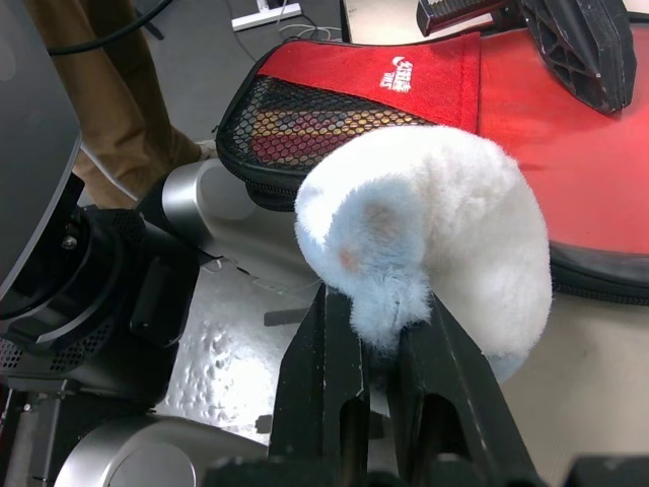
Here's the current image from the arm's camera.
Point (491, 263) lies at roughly 0.092 meters from the camera.
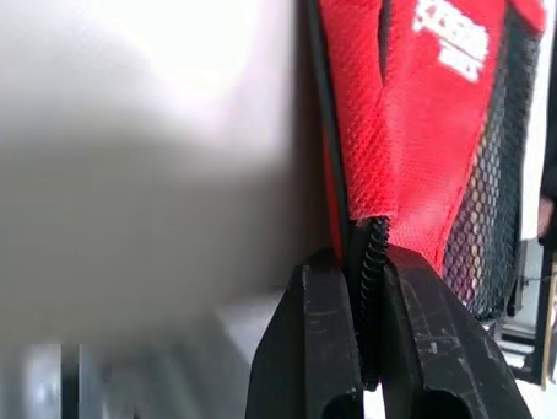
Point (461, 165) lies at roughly 0.135 meters from the camera.
